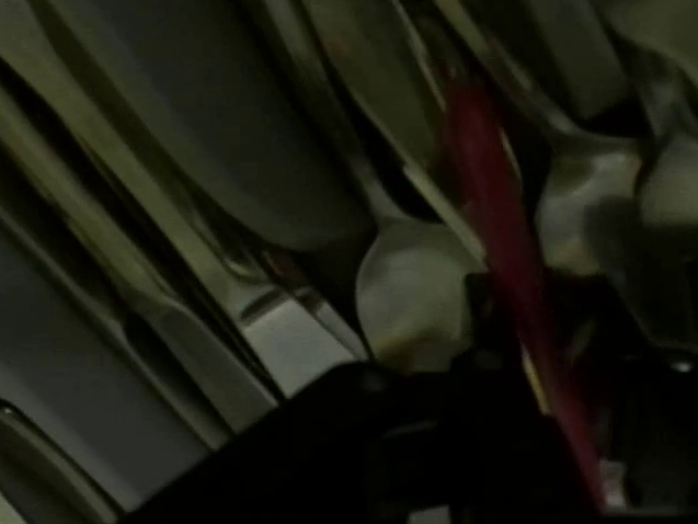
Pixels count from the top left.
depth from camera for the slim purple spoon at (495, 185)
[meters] 0.149 m
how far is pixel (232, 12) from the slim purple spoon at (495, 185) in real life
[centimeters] 5.8 cm
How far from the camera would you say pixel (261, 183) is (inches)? 5.6 in
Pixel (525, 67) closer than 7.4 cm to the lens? no
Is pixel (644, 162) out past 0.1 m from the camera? yes
